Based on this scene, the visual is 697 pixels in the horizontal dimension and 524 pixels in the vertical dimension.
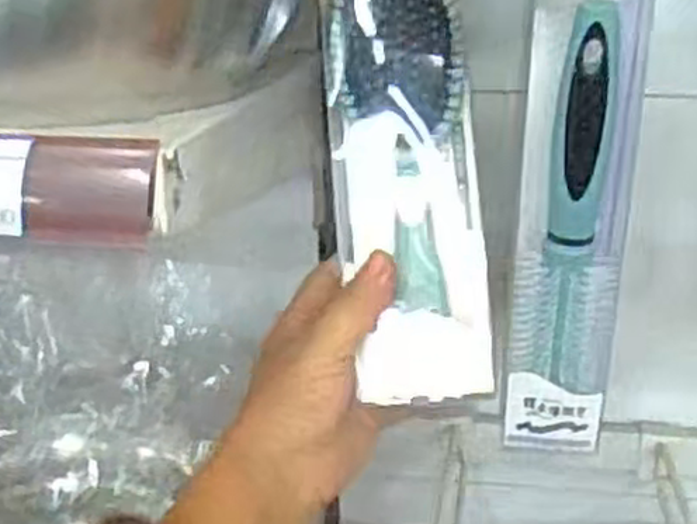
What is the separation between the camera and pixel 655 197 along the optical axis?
68.4 centimetres

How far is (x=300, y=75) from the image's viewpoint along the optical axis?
579 millimetres

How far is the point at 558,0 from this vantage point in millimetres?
420

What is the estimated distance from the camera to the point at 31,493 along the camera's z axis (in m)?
0.590

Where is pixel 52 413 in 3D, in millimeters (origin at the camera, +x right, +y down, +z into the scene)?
(-175, 90, 590)

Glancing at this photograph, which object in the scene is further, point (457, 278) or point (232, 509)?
point (457, 278)

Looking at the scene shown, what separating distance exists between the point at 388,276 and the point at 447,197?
6.5 centimetres

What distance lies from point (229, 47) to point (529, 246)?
0.550ft

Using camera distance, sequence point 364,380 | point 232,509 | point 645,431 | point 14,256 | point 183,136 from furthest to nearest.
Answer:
point 645,431 → point 14,256 → point 364,380 → point 232,509 → point 183,136

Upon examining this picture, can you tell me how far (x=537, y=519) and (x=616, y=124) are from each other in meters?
0.412

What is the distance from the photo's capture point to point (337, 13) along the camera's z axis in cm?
51.7

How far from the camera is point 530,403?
0.476 m

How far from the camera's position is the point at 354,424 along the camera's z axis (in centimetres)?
48.8

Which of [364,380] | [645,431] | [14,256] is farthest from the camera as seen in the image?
[645,431]

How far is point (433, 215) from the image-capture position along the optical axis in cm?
52.1

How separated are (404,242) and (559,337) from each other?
0.097m

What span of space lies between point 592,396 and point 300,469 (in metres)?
0.142

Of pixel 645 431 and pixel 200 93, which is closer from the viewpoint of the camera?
pixel 200 93

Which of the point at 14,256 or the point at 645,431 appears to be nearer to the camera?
the point at 14,256

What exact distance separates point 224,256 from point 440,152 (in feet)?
0.456

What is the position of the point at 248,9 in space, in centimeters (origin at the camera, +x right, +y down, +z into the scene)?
(-4.7, -11.8, 46.2)

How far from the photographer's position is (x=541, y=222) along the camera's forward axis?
0.458 metres

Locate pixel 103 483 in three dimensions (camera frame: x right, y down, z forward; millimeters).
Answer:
(-145, 131, 591)
